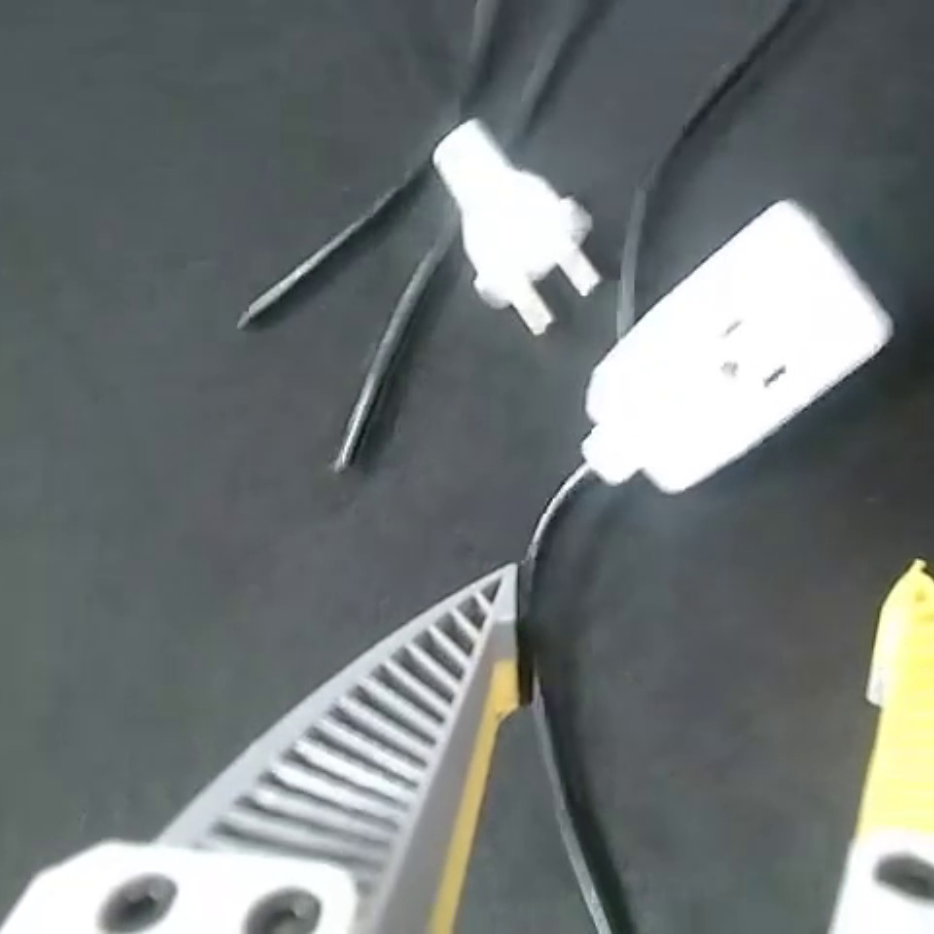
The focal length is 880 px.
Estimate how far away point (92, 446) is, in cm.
24.4
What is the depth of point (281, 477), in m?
0.221
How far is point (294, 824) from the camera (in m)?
0.082
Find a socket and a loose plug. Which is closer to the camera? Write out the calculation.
Socket: at (748, 359), depth ≈ 16.0 cm
Loose plug: at (510, 232), depth ≈ 19.0 cm
Depths: 16.0 < 19.0
Closer: socket
